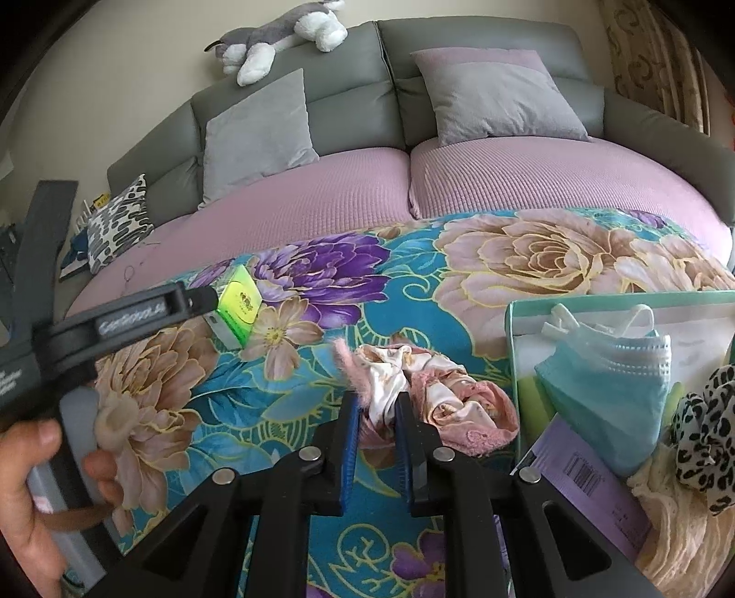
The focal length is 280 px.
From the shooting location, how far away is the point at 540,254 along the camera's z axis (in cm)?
21.8

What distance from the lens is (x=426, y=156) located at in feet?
1.921

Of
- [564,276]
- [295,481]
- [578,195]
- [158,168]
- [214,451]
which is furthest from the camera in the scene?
[158,168]

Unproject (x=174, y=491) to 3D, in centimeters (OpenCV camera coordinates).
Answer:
(-14.2, 13.4, 13.3)

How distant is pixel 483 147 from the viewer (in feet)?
1.624

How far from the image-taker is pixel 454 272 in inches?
8.91

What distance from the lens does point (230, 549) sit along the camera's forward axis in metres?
0.042

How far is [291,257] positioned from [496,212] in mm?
242

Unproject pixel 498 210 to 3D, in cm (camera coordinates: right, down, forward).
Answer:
(15.5, -10.9, 30.2)

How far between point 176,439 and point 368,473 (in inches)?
6.26

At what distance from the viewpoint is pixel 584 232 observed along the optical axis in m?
0.227

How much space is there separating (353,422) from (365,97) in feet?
3.066

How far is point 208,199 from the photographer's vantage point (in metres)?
0.733

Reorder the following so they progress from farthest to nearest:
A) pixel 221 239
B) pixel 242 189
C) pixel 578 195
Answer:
pixel 242 189, pixel 221 239, pixel 578 195

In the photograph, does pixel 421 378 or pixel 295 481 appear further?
pixel 421 378

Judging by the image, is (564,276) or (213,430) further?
(564,276)

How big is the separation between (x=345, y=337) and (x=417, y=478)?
0.465 feet

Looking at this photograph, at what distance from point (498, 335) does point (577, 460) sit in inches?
4.11

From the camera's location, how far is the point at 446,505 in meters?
0.058

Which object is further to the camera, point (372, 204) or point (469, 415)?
point (372, 204)

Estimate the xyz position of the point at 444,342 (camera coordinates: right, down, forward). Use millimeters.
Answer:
(50, 28, 179)

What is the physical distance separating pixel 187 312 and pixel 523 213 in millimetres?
328

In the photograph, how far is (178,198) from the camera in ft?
3.055
